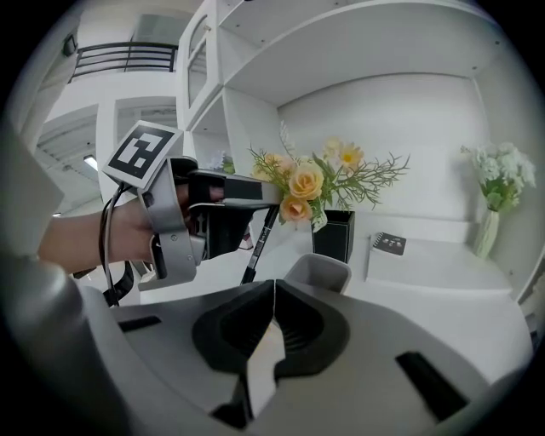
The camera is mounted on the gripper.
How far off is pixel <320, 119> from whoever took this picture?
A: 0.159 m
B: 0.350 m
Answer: B
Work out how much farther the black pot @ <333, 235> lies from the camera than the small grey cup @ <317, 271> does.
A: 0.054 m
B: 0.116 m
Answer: A
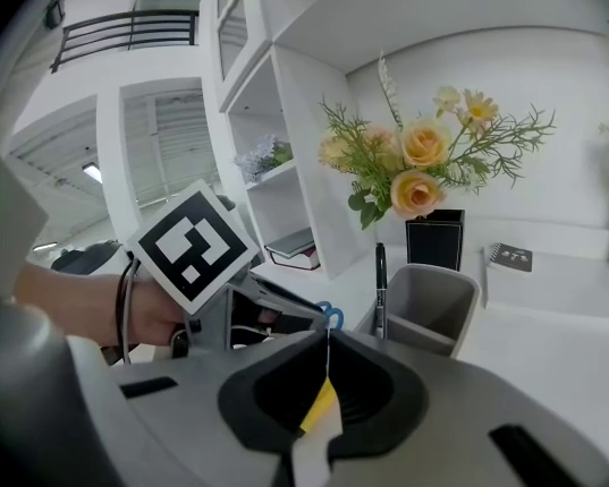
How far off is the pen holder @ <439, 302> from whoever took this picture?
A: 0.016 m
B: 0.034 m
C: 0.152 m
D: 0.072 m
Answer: C
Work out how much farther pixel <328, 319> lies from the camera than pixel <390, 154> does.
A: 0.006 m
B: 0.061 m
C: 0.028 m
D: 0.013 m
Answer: C
